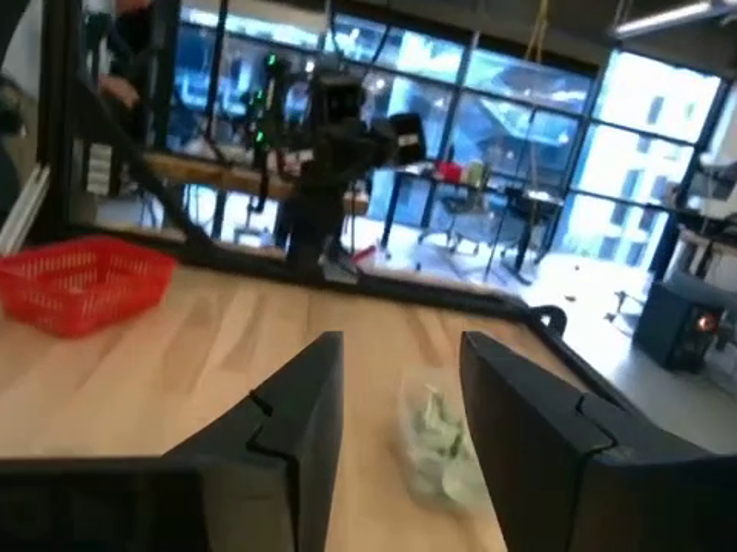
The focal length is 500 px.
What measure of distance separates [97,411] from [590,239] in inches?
190.20

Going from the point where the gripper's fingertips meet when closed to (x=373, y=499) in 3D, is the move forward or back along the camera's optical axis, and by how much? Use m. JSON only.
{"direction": "forward", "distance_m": 0.247}

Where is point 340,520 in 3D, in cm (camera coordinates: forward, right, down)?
(33.0, -1.9, 16.2)

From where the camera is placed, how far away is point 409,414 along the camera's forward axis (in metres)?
0.411

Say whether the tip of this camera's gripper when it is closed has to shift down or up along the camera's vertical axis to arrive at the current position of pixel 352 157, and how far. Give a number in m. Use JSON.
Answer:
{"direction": "up", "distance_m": 0.155}

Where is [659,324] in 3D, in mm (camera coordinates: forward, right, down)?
(3421, 1989, 331)

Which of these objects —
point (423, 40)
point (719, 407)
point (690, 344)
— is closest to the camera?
point (719, 407)

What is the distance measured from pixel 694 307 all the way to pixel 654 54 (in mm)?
2348

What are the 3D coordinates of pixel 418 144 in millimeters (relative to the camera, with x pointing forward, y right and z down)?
(609, 60, -159)

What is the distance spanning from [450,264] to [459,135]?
1.145m

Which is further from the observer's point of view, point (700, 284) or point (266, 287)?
point (700, 284)

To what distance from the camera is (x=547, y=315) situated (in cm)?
80.8

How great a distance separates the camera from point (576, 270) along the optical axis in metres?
4.575

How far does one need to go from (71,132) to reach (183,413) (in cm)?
47.1

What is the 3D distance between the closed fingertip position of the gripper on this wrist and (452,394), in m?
0.423

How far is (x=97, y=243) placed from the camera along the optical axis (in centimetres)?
59.5

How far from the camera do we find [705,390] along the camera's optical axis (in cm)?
307.1

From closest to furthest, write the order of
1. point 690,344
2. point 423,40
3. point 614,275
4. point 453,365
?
point 453,365, point 690,344, point 423,40, point 614,275

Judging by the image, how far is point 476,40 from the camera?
4174mm

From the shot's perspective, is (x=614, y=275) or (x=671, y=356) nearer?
(x=671, y=356)

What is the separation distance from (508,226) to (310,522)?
15.341 feet

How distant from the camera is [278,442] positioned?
0.202ft

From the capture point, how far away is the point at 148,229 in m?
0.785

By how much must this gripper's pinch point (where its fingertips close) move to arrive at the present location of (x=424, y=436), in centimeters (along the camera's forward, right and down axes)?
(28.8, 3.5, 10.9)

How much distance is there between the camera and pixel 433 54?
4197mm

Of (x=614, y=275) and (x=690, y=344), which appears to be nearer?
(x=690, y=344)

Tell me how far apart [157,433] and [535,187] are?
4533 millimetres
